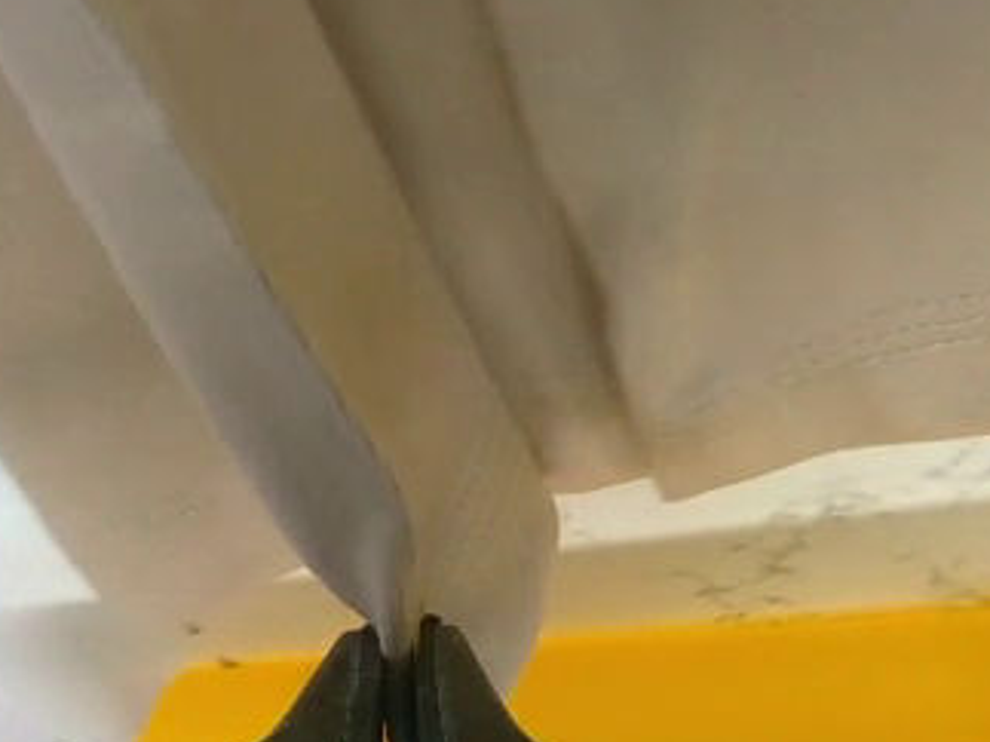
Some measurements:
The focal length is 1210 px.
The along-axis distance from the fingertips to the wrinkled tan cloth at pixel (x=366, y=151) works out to 4.8 cm.
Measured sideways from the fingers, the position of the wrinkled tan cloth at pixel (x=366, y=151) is 0.4 cm left.
